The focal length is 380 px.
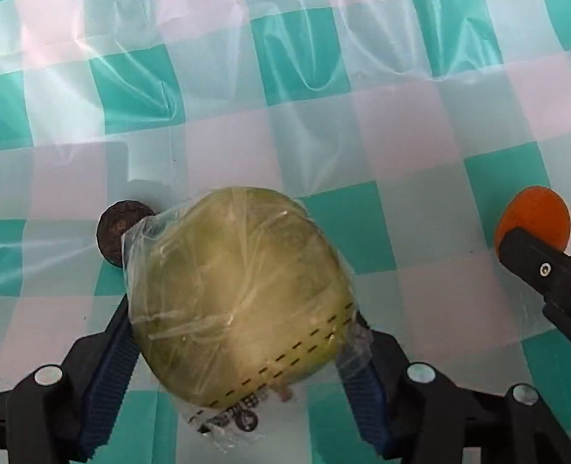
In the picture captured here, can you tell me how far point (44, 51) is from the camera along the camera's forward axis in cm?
18.8

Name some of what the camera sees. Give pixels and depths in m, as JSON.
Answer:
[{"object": "pale green wrapped fruit", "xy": [238, 295], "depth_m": 0.088}]

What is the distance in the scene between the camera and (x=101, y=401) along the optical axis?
71mm

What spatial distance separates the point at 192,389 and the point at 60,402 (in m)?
0.032

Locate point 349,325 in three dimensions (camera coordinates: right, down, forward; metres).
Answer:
(0.016, 0.023, 0.090)

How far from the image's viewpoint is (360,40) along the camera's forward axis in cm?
20.9

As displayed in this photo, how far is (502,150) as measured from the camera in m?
0.202

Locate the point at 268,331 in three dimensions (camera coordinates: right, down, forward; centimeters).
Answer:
(-0.4, 2.3, 8.6)

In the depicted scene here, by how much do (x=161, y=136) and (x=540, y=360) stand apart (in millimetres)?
258

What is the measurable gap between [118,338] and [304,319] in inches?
1.88

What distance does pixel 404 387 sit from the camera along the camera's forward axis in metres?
0.078

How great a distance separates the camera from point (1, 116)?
0.200 metres

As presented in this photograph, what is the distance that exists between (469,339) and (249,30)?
0.687 feet

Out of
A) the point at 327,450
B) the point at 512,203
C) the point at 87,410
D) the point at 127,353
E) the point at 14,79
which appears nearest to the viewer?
the point at 87,410

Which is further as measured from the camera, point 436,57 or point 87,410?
point 436,57

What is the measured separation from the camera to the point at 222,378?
83 mm

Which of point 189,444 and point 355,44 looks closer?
point 189,444

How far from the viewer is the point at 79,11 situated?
0.179 m
